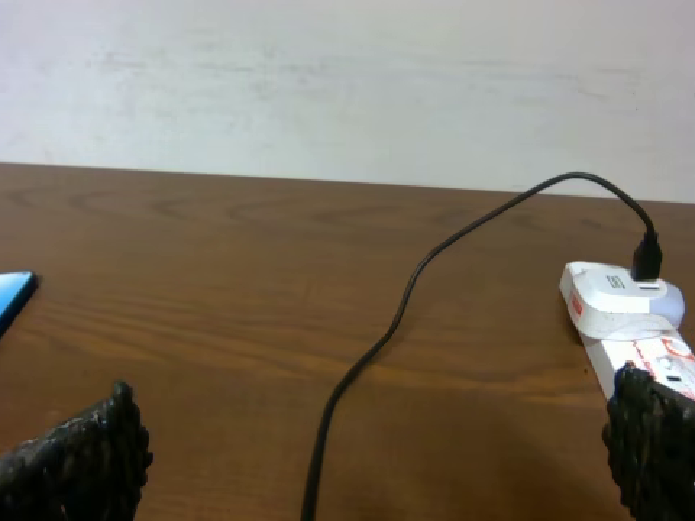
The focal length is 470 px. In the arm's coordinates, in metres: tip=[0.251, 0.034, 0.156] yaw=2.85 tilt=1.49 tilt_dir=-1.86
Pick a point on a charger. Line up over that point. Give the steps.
Charger: at (398, 310)
Spot straight below the gripper: below the picture
Offset right in the picture ≈ 0.028 m
Offset up in the picture ≈ 0.255 m
Picture right, in the arm's axes = (cos(yaw), sin(yaw)) = (cos(2.85), sin(2.85)) = (-0.958, 0.287)
Picture up, in the arm's axes = (-sin(yaw), cos(yaw)) = (-0.287, -0.958)
Move = offset right × picture right + offset up × picture up = 0.028 × (-0.958, 0.287) + 0.255 × (-0.287, -0.958) = (-0.100, -0.236) m
Target = tip + move = (0.251, 0.034) + (-0.100, -0.236) = (0.151, -0.202) m
Distance to move = √((-0.100)² + (-0.236)²) = 0.256 m
Lined up before the move (within 0.02 m)? 0.256 ≥ 0.02, so no
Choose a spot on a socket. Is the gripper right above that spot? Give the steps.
Socket: at (645, 326)
Spot straight below the gripper: below the picture
Offset right in the picture ≈ 0.191 m
Offset up in the picture ≈ 0.192 m
Picture right, in the arm's axes = (cos(yaw), sin(yaw)) = (cos(2.85), sin(2.85)) = (-0.958, 0.287)
Picture up, in the arm's axes = (-sin(yaw), cos(yaw)) = (-0.287, -0.958)
Move = offset right × picture right + offset up × picture up = 0.191 × (-0.958, 0.287) + 0.192 × (-0.287, -0.958) = (-0.238, -0.129) m
Target = tip + move = (0.251, 0.034) + (-0.238, -0.129) = (0.013, -0.095) m
Distance to move = √((-0.238)² + (-0.129)²) = 0.271 m
Lined up (within 0.02 m)? 0.271 ≥ 0.02, so no
